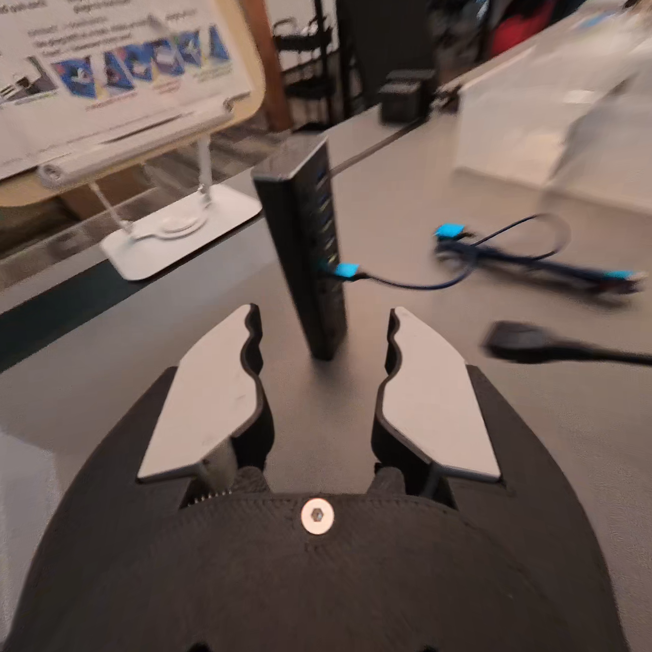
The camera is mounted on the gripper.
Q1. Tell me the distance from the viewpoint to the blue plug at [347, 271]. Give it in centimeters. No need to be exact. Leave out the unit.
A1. 20

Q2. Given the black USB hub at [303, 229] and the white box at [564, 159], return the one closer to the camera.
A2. black USB hub

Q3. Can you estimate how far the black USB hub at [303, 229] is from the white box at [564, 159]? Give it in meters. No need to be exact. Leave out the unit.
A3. 0.39

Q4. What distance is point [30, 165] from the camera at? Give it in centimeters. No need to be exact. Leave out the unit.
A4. 24

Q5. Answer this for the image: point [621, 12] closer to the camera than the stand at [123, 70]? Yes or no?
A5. no

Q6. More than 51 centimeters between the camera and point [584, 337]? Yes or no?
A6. no

